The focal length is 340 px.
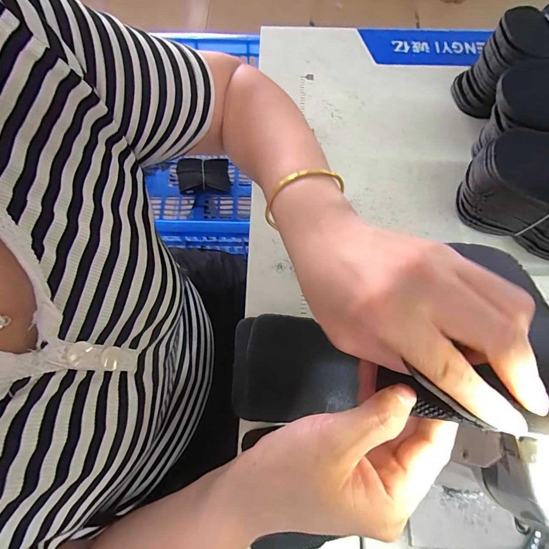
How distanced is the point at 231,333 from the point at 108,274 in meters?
0.287

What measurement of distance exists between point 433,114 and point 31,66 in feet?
1.522

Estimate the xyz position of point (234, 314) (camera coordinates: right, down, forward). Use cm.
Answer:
(-5.8, 5.8, 50.1)

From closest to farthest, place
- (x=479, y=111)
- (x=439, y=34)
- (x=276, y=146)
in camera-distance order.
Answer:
(x=276, y=146) → (x=479, y=111) → (x=439, y=34)

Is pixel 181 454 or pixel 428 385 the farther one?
pixel 181 454

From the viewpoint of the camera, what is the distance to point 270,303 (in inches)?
14.99

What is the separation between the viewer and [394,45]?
52.0cm

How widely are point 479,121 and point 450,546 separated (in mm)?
488

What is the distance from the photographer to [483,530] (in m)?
0.290

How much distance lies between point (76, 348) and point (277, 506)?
0.144 meters

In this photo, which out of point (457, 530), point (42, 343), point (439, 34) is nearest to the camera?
point (42, 343)

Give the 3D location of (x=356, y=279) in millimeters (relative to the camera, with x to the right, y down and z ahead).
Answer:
(39, 2, 165)

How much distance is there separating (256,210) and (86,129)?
0.220 metres

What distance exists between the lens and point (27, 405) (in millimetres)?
184

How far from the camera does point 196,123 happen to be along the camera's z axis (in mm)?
283

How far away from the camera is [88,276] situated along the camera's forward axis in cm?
21.6

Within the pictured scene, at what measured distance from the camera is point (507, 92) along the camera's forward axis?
360 millimetres

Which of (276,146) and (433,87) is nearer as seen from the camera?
(276,146)

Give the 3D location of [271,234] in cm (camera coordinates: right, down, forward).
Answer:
(-0.3, -4.7, 40.8)

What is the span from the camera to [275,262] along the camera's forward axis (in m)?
0.397

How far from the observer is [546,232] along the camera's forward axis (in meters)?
0.350

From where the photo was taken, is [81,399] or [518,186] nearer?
[81,399]

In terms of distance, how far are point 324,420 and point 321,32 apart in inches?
22.17
